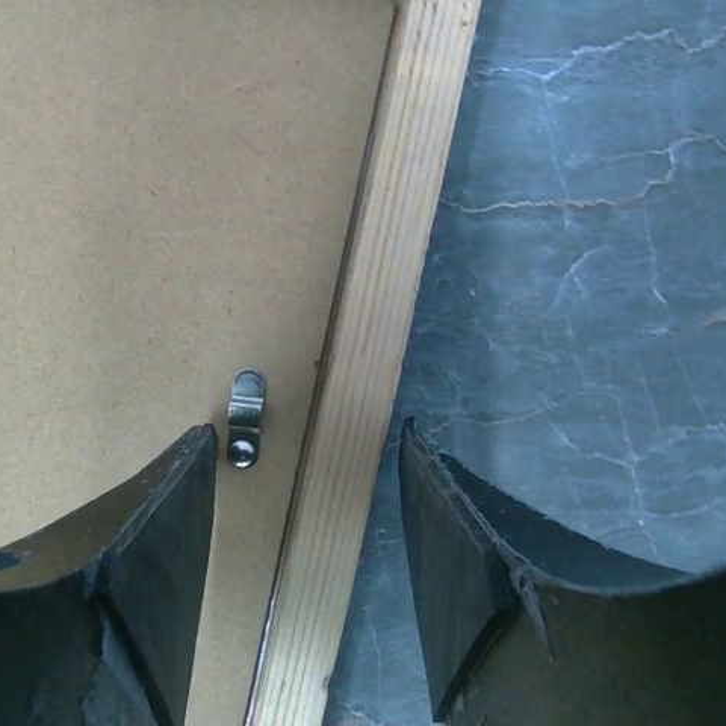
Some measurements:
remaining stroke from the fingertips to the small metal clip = 0.6 inches
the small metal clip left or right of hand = left
